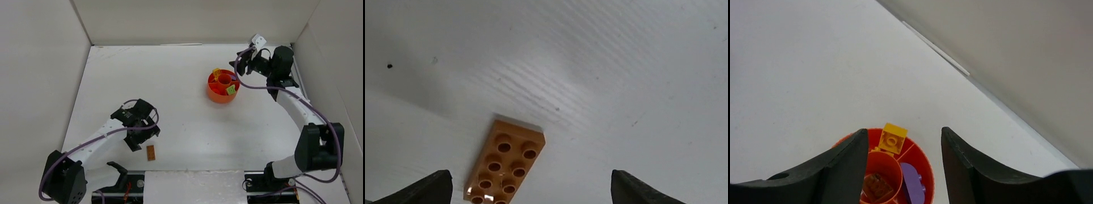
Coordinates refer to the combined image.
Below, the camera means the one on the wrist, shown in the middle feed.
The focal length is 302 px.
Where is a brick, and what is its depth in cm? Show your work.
Location: (505, 163)
Endpoints: (479, 153), (526, 174)
Apparent size = √((526 − 479)² + (174 − 153)²) = 51 px
Real size ≈ 3.2 cm
Distance from the camera = focal length × real size ÷ apparent size = 302 × 3.2 ÷ 51 = 18.9 cm
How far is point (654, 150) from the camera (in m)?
0.209
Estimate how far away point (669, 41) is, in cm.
15.8
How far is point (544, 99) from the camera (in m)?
0.170
